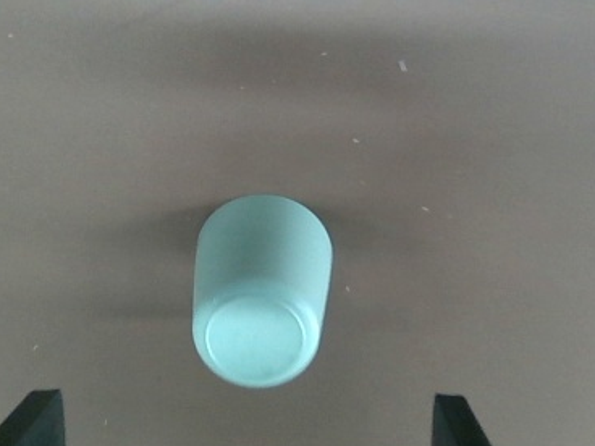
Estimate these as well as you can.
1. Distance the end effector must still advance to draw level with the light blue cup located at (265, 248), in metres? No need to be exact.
approximately 0.13 m
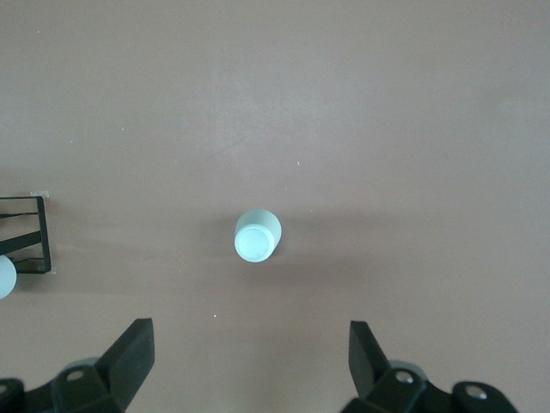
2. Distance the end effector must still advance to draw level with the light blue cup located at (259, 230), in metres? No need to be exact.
approximately 0.30 m
